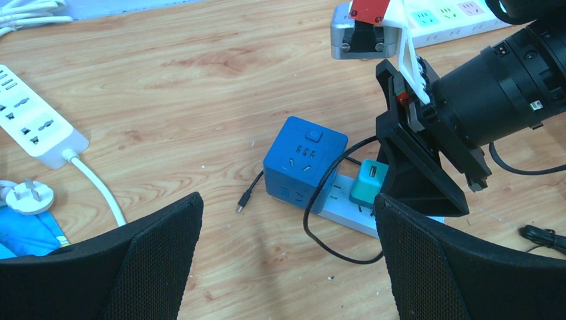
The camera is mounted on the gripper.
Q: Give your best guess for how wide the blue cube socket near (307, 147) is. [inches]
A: The blue cube socket near (307, 147): about 2.0 inches.
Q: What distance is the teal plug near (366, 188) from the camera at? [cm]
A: I'd estimate 25.5 centimeters.
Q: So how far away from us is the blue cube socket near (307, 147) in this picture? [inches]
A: 9.8 inches.
